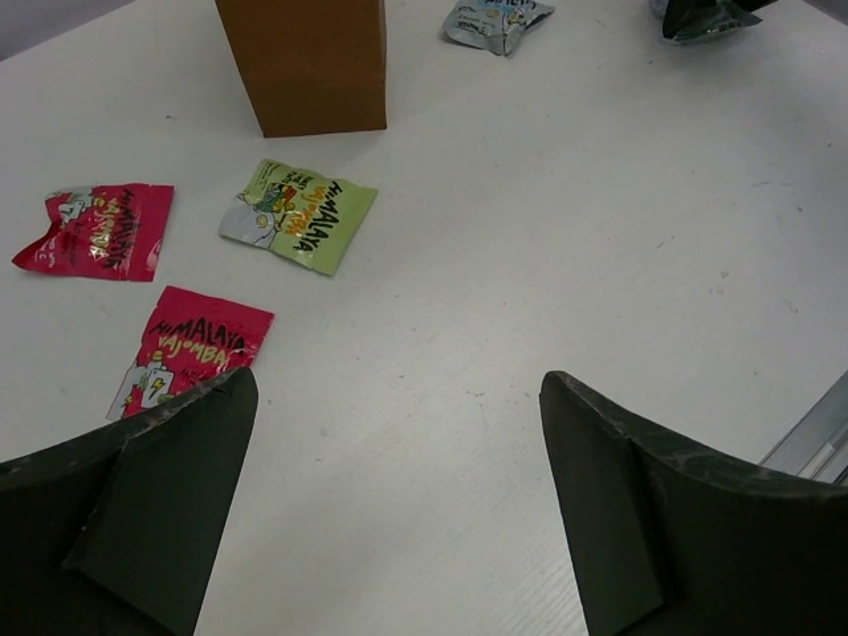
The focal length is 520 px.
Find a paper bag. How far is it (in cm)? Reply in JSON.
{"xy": [310, 58], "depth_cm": 39.3}
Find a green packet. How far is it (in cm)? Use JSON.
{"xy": [296, 212], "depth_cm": 41.8}
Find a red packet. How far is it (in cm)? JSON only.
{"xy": [107, 228], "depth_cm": 41.5}
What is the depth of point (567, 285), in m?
0.404
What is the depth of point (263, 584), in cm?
32.1
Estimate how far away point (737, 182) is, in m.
0.443
